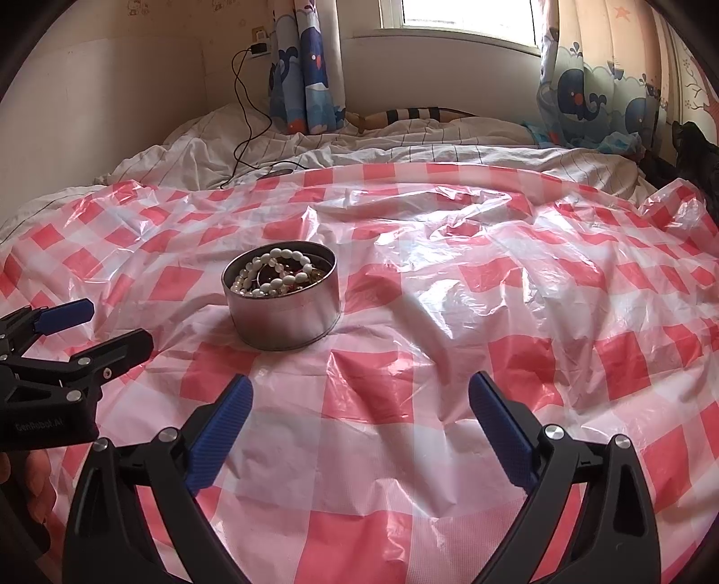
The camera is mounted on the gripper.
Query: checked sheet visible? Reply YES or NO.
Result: YES
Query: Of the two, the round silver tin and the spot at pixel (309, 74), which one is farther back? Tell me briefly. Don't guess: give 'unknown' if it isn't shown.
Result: The spot at pixel (309, 74) is the farther one.
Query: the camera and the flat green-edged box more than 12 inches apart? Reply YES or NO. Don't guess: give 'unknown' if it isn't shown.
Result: unknown
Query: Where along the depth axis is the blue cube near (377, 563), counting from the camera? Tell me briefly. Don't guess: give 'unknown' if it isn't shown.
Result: unknown
